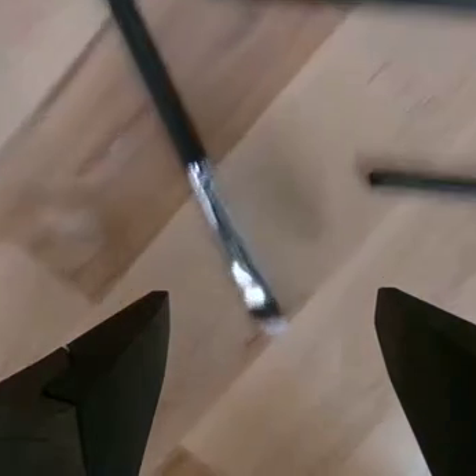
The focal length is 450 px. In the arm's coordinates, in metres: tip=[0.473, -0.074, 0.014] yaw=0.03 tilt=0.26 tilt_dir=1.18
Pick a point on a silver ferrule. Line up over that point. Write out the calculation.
Silver ferrule: pixel (252, 285)
Spot straight below the gripper: (270, 287)
Gap right in the picture ≈ -0.005 m
Gap up in the picture ≈ 0.001 m
Picture right, in the arm's axes = (cos(yaw), sin(yaw)) = (cos(0.03), sin(0.03)) = (1.000, 0.030)
Picture up, in the arm's axes = (-sin(yaw), cos(yaw)) = (-0.030, 1.000)
Move = gap right · picture right + gap up · picture up = -0.005 · (1.000, 0.030) + 0.001 · (-0.030, 1.000) = (-0.005, 0.001) m
Target = tip + move = (0.473, -0.074) + (-0.005, 0.001) = (0.468, -0.073) m
Length of the move = √((-0.005)² + 0.001²) = 0.005 m
Already lined up (within 0.02 m)? 0.005 < 0.02, so yes
